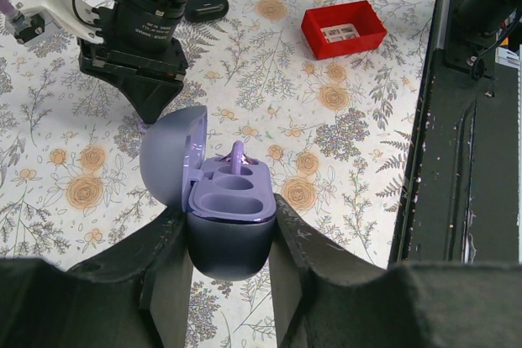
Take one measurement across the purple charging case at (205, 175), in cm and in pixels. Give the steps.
Actual size ≈ 5.9 cm
Opposite edges: (168, 114), (262, 266)
Apparent size = √((262 - 168)² + (266 - 114)²) = 179 px
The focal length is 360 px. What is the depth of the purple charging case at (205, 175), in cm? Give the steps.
Depth = focal length · actual size / apparent size = 360 · 5.9 / 179 = 11.9 cm
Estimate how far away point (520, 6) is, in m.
0.467
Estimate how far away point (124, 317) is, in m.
0.055
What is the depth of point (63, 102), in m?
0.442
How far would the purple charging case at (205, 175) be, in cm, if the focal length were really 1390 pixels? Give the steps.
Depth = focal length · actual size / apparent size = 1390 · 5.9 / 179 = 45.8 cm
